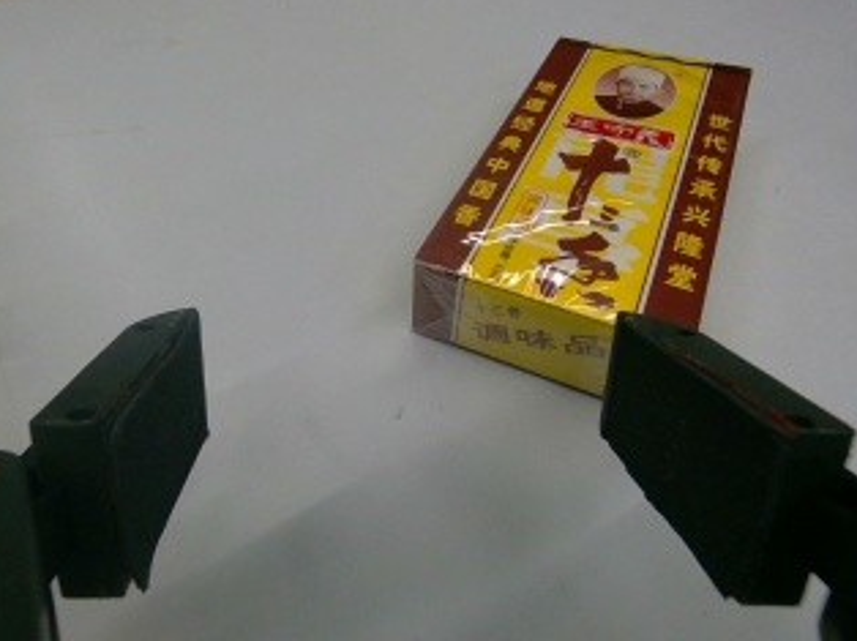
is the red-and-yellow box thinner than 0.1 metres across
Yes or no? yes
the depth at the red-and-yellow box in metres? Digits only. 0.131
